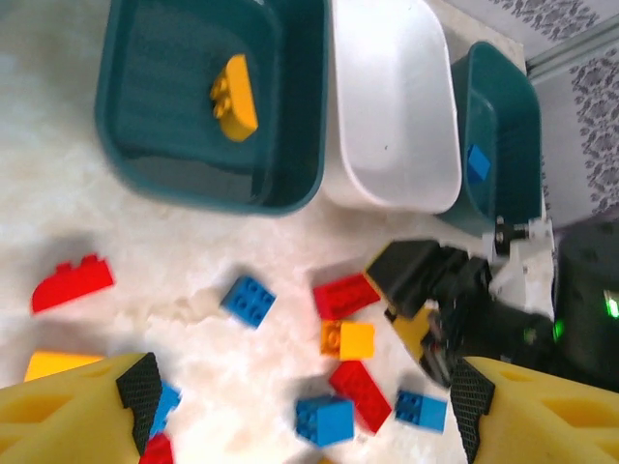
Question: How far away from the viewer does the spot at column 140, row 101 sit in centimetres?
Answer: 29.8

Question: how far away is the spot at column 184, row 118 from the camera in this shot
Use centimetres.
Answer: 31.6

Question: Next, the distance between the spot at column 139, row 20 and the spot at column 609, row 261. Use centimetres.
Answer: 35.6

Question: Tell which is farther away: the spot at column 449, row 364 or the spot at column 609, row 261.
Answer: spot at column 449, row 364

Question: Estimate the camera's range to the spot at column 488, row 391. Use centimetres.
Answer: 7.9

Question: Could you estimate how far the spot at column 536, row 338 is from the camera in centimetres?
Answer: 22.7

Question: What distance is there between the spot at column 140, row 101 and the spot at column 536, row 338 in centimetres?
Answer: 32.5

